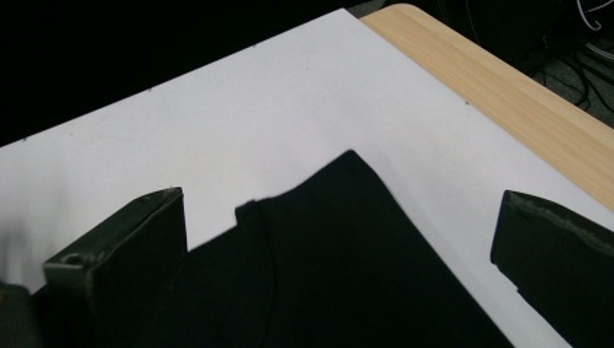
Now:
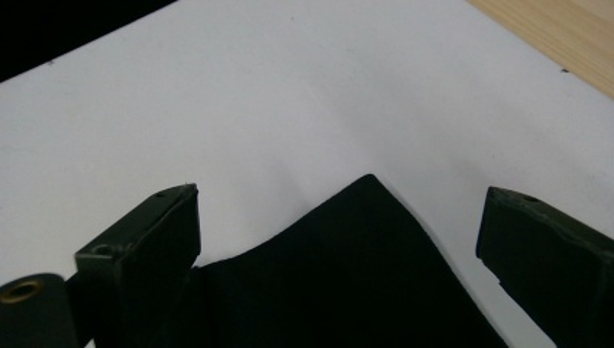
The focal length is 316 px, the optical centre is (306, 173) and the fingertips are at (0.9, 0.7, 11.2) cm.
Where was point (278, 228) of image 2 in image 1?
[288, 187]
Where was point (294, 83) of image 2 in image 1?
[307, 106]
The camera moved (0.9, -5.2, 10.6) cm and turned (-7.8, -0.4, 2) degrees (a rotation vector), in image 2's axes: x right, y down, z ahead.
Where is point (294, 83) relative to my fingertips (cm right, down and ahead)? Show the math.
Same point in image 1: (307, 106)
Lens distortion: small
With the camera's turn undone = (307, 106) rotated by (7.8, 0.4, -2) degrees = (306, 59)
Shift in y = 59 - 83 = -24 px
Pixels from centre = 59 - 173 = -114 px
Depth = (focal length * move down - pixels from centre * move ahead) / shift = (316 * (-5.2) - (-114) * 10.6) / (-24) = (-1643.2 - (-1208.4)) / (-24) = -434.8 / (-24) = 18.1 cm
Right of the camera = (x - centre x) * depth / focal length = (294 - 306) * 18.1 / 316 = -0.7 cm
Down from the camera = (y - centre y) * depth / focal length = (83 - 173) * 18.1 / 316 = -5.2 cm
Offset = (right, down, depth) - fingertips = (-0.7, -5.2, 18.1) - (0.9, 0.7, 11.2) = (-1.6, -5.9, 6.9) cm
Is that point where the fingertips would close? no
